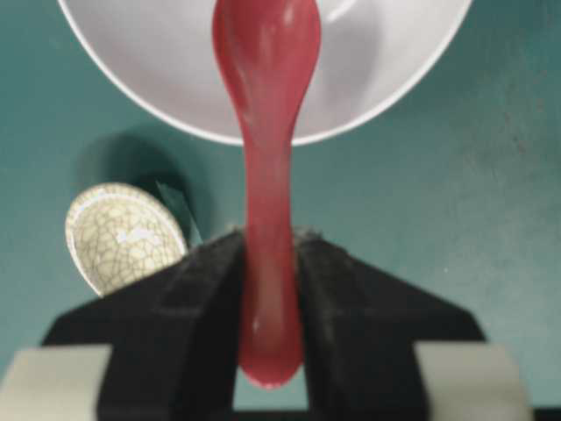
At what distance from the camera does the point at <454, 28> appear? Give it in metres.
Approximately 0.195 m.

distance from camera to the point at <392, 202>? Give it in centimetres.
Approximately 29.8 cm.

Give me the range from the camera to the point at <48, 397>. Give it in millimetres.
Approximately 68 mm.

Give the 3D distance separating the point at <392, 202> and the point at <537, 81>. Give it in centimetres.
Approximately 8.9 cm.

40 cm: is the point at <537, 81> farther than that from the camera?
No.

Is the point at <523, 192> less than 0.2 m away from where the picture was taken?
No.

